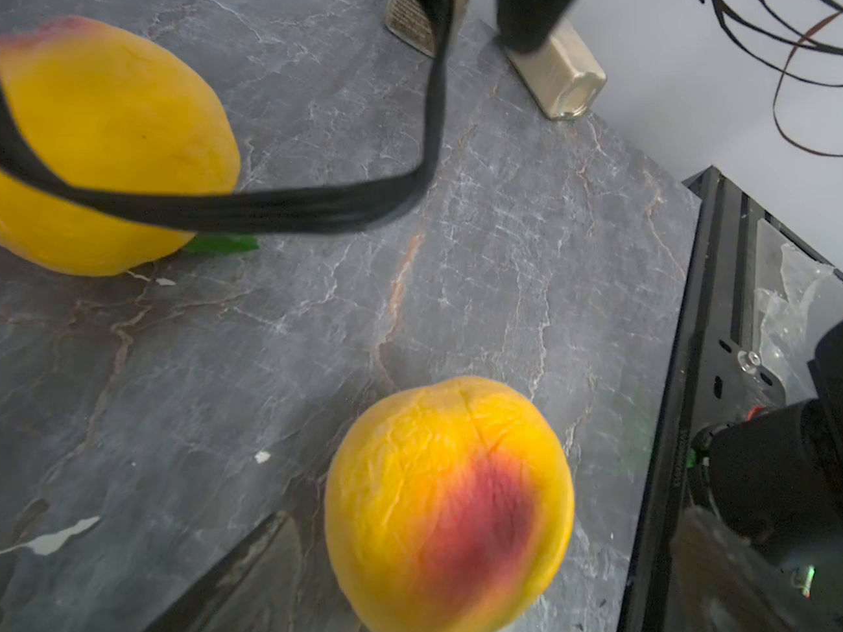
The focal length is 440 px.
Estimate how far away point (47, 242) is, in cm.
13.1
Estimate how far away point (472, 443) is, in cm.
12.0
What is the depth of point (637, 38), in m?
0.396
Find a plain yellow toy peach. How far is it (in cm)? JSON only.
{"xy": [447, 495], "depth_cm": 11.2}
